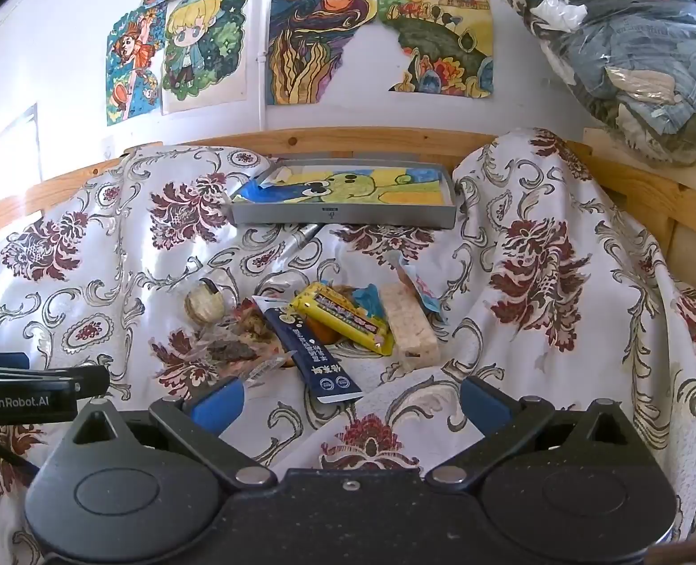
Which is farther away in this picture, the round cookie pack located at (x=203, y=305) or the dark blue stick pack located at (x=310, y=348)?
The round cookie pack sits farther back.
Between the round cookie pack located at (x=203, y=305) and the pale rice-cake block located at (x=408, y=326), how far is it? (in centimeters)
Roughly 23.6 cm in a straight line.
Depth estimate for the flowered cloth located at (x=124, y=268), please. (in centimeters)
That's 40.7 cm.
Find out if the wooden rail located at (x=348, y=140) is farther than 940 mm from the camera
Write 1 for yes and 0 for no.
0
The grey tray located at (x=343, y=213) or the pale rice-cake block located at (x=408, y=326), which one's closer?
The pale rice-cake block is closest.
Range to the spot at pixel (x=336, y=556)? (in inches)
The spot at pixel (x=336, y=556) sits about 1.4 in away.
